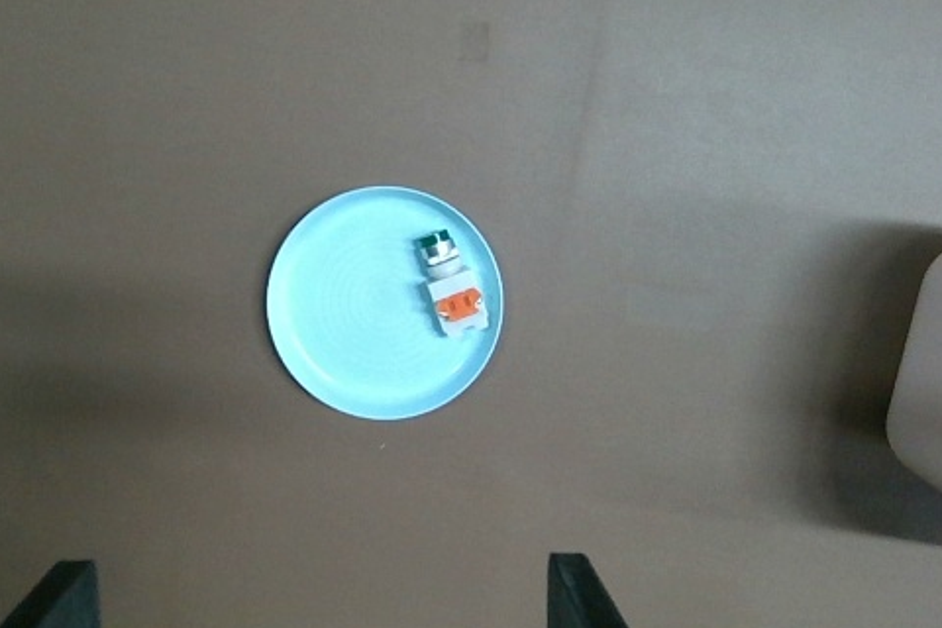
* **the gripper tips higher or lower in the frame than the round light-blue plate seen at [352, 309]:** Lower.
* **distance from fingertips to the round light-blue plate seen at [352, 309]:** 444 mm.
